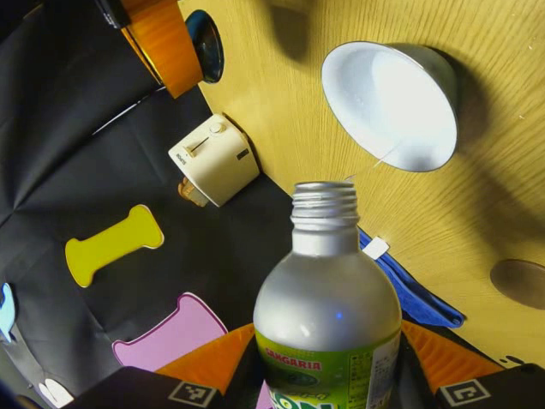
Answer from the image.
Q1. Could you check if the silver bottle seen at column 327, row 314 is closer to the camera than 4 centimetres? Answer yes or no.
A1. no

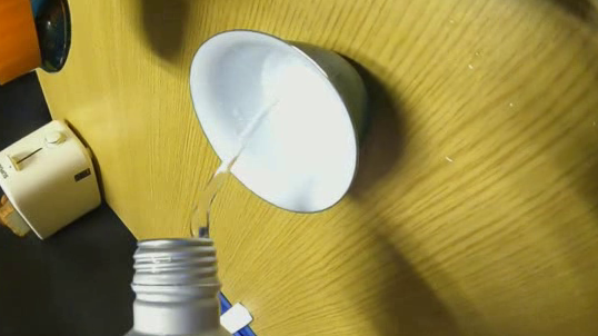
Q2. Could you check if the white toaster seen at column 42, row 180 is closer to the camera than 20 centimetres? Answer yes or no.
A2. no

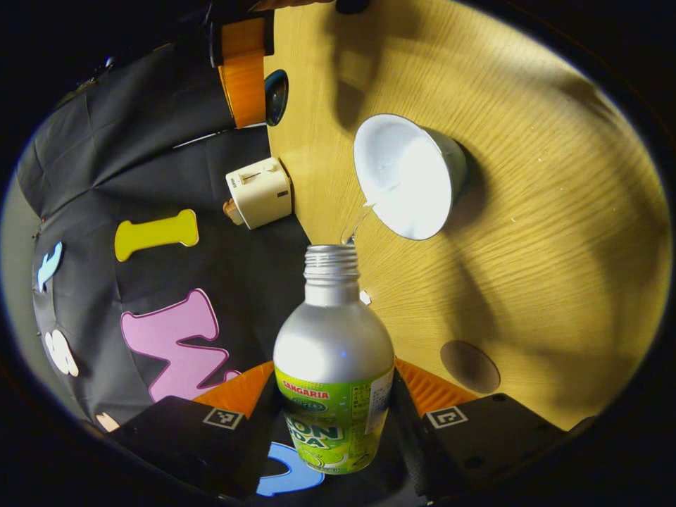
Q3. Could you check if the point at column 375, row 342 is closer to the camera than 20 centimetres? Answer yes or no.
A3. yes

